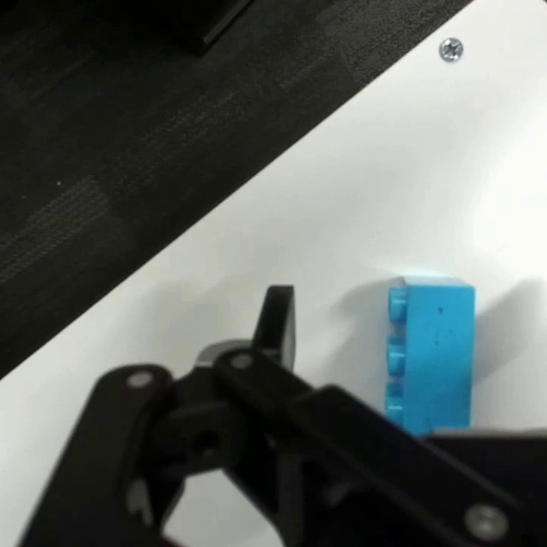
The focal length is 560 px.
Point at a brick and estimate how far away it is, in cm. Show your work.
Location: (438, 358)
Endpoints: (387, 355), (473, 358)
Span in the image = sqrt((473 - 387)^2 + (358 - 355)^2) = 86 px
Physical span ≈ 2.5 cm
Distance from the camera = focal length * physical span / span in the image = 560 * 2.5 / 86 = 16.3 cm
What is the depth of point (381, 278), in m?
0.19
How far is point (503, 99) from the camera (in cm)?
18.5
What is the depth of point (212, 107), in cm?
101.2
